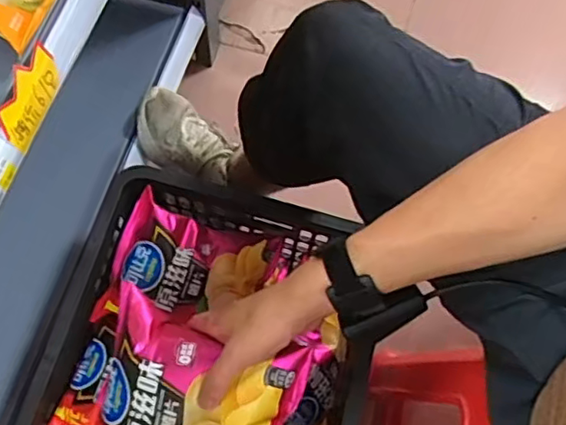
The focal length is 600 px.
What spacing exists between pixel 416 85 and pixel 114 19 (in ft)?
1.953

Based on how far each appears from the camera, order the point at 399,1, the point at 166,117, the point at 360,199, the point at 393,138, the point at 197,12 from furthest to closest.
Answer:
1. the point at 399,1
2. the point at 197,12
3. the point at 166,117
4. the point at 360,199
5. the point at 393,138

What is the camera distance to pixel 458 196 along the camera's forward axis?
41.2cm

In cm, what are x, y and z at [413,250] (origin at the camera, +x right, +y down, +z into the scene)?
(9.0, 2.6, 42.9)

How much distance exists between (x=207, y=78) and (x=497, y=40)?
0.540 metres

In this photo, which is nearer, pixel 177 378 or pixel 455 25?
pixel 177 378

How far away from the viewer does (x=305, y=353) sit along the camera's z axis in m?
0.489

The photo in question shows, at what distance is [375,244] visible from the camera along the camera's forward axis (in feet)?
1.435

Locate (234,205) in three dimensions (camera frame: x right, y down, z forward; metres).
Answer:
(-0.059, -0.008, 0.713)

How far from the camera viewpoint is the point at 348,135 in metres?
0.482

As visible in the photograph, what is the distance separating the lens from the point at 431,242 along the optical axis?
16.66 inches

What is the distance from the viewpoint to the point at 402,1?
1.444m

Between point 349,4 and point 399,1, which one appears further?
point 399,1

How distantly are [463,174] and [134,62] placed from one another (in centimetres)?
62.9

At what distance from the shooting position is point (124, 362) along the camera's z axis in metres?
0.508

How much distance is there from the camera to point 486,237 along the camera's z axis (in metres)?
0.413

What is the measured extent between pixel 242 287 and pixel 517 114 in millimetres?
340

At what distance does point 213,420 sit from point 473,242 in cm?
24.4

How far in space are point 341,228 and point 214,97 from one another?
1.490 feet

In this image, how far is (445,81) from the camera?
1.551 feet

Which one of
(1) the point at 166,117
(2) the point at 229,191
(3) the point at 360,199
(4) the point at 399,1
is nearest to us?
(3) the point at 360,199

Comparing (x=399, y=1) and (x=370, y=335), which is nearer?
(x=370, y=335)

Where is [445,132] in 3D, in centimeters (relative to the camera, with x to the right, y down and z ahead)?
(11.9, -5.9, 45.6)
